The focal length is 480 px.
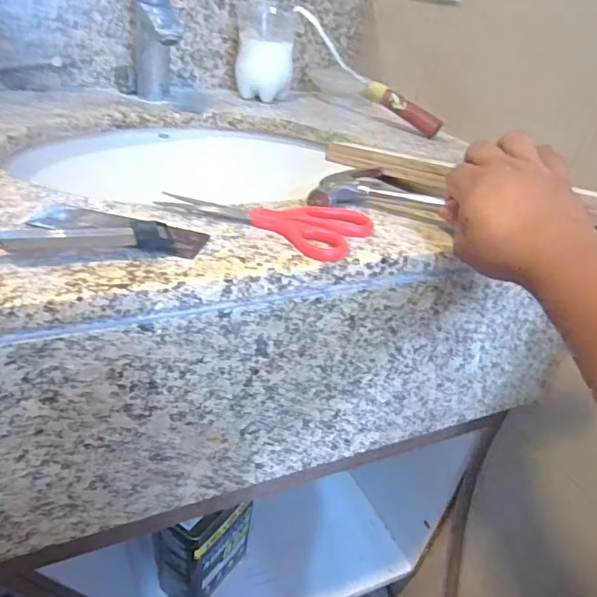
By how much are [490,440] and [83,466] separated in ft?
1.965

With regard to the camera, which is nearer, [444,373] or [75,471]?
[75,471]

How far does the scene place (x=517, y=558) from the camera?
0.708 meters

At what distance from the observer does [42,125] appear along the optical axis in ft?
1.892

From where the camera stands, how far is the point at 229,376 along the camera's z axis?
386 mm

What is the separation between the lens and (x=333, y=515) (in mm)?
974

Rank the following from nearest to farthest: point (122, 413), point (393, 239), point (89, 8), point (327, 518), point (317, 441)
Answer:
point (122, 413) → point (393, 239) → point (317, 441) → point (89, 8) → point (327, 518)

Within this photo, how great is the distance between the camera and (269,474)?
0.484 m

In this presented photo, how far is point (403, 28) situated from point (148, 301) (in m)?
0.747

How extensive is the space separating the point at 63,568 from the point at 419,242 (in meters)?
0.769

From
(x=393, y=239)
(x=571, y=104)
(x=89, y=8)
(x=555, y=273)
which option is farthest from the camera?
(x=89, y=8)

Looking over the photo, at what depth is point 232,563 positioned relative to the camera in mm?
847

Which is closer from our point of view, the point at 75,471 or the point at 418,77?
the point at 75,471

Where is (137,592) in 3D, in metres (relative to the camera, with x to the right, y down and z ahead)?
(-0.283, 0.519, 0.791)

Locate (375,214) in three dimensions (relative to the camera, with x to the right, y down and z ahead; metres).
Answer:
(0.069, -0.074, 0.459)

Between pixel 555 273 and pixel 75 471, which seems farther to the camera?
pixel 75 471

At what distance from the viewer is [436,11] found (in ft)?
2.637

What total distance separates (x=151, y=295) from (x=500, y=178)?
259 mm

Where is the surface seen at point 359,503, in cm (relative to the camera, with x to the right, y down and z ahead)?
(13.1, 44.6, 102.2)

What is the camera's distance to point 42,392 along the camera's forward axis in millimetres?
314

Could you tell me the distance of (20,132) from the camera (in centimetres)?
54.7

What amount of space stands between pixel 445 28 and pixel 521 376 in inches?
21.24

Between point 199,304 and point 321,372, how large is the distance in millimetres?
148
